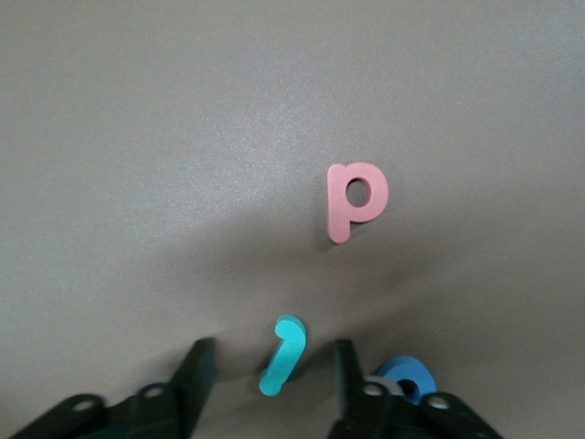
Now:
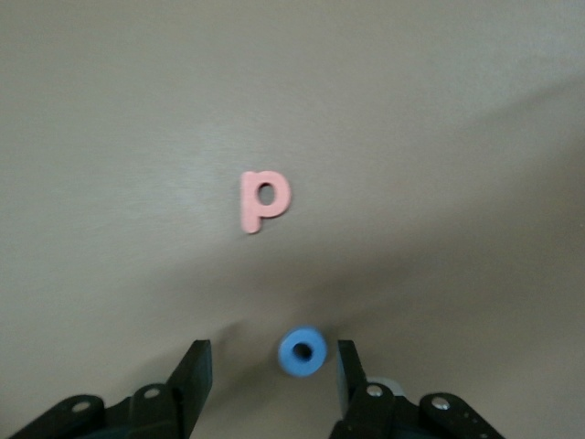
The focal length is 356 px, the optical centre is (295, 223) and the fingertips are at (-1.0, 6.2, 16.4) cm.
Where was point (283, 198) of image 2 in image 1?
[379, 198]
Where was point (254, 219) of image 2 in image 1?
[343, 224]
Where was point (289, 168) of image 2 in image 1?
[385, 159]
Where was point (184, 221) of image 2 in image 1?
[253, 229]
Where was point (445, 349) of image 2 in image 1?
out of view
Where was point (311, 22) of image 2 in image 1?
out of view
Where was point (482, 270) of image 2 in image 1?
out of view
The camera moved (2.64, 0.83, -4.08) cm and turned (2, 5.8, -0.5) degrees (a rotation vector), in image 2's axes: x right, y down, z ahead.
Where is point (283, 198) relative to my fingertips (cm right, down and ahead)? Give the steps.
Match in image 1: (379, 198)
Lens distortion: small
Corrected for the turn = (379, 198) rotated by (-2, -5.8, 0.5) degrees = (342, 211)
Disparity in x = 342 − 283 = 59 px
Pixels from centre = 342 − 295 = 47 px
Depth = (focal length × move right − pixels from centre × move ahead) ÷ disparity = (356 × 2.64 − 47 × (-4.08)) ÷ 59 = (939.84 − (-191.76)) ÷ 59 = 1131.6 ÷ 59 = 19.2 cm
Right of the camera = (x − centre x) × depth ÷ focal length = (283 − 295) × 19.2 ÷ 356 = -0.6 cm
Down from the camera = (y − centre y) × depth ÷ focal length = (198 − 223) × 19.2 ÷ 356 = -1.3 cm
From the fingertips = (right, down, depth) − fingertips = (-0.6, -1.3, 19.2) − (-1.0, 6.2, 16.4) = (0.4, -7.5, 2.8) cm
If I closed now, would that point be between the fingertips? no
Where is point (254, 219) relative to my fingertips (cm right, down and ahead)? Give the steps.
Match in image 1: (343, 224)
Lens distortion: small
Corrected for the turn = (343, 224) rotated by (-2, -5.8, 0.5) degrees = (307, 237)
Disparity in x = 307 − 254 = 53 px
Pixels from centre = 307 − 295 = 12 px
Depth = (focal length × move right − pixels from centre × move ahead) ÷ disparity = (356 × 2.64 − 12 × (-4.08)) ÷ 53 = (939.84 − (-48.96)) ÷ 53 = 988.8 ÷ 53 = 18.7 cm
Right of the camera = (x − centre x) × depth ÷ focal length = (254 − 295) × 18.7 ÷ 356 = -2.2 cm
Down from the camera = (y − centre y) × depth ÷ focal length = (219 − 223) × 18.7 ÷ 356 = -0.2 cm
From the fingertips = (right, down, depth) − fingertips = (-2.2, -0.2, 18.7) − (-1.0, 6.2, 16.4) = (-1.2, -6.4, 2.3) cm
If I closed now, would that point be between the fingertips? no
